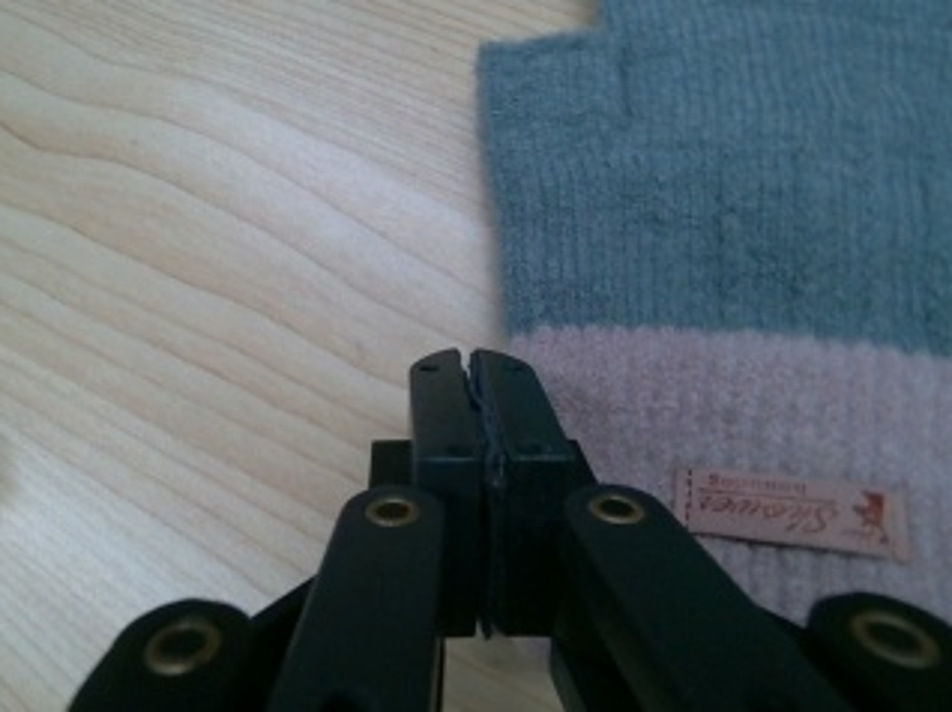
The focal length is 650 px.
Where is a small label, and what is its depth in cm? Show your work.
Position in the image: (794, 513)
Opposite edges: (676, 500), (908, 525)
Size in the image = √((908 − 676)² + (525 − 500)²) = 233 px
Actual size ≈ 3.0 cm
Distance from the camera = focal length × actual size ÷ size in the image = 650 × 3.0 ÷ 233 = 8.4 cm
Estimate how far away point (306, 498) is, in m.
0.123
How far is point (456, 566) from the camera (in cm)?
7.7
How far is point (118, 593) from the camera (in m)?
0.121
